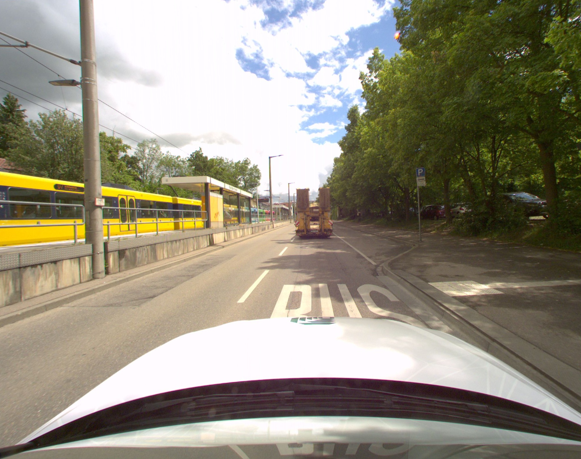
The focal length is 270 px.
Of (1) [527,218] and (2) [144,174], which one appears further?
(2) [144,174]

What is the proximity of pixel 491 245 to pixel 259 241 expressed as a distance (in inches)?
479

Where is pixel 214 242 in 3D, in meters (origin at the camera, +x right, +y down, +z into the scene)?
(-3.97, 0.64, 14.59)

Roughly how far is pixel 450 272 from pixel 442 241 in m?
7.25

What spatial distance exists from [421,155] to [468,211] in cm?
373

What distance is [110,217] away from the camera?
1511 cm

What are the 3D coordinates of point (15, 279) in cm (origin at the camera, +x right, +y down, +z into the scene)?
(-478, 85, 511)

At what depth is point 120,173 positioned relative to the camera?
34827 mm

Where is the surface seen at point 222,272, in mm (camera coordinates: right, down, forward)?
(-1944, 1204, 7959)

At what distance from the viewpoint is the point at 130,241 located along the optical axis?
8003 mm

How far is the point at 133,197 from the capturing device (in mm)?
16879

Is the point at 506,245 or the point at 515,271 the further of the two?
the point at 506,245

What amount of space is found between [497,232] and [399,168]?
6.20 metres

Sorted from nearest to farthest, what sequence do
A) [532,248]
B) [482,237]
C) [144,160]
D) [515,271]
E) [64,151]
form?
[515,271] < [532,248] < [482,237] < [64,151] < [144,160]

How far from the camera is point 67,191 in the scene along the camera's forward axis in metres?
12.7

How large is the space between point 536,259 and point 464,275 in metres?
2.98

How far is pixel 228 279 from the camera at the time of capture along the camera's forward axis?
6962 millimetres

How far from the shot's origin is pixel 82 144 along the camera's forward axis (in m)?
6.67

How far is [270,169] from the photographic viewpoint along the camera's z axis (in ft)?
117

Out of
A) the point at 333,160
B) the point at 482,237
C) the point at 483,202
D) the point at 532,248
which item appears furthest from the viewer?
the point at 333,160

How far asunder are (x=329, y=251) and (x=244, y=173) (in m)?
59.8

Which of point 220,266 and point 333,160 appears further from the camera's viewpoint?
point 333,160

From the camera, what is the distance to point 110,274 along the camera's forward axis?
7314 mm
